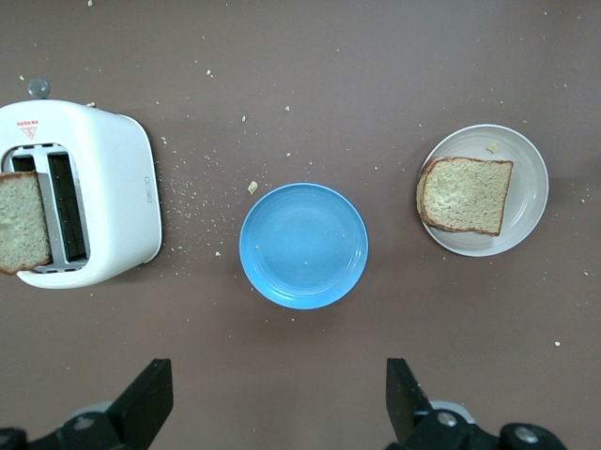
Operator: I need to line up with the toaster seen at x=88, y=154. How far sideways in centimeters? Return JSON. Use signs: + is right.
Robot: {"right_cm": -23.4}
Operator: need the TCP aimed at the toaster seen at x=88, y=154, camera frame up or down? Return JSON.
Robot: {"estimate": "up"}
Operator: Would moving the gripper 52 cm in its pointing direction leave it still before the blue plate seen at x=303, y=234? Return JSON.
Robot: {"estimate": false}
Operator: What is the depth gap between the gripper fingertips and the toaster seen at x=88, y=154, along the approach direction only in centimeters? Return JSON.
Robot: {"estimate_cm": 25.7}
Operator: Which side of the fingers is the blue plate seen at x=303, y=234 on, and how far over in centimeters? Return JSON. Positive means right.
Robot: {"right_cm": 1.0}
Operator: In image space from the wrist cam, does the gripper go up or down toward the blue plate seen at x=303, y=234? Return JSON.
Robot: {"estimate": "up"}
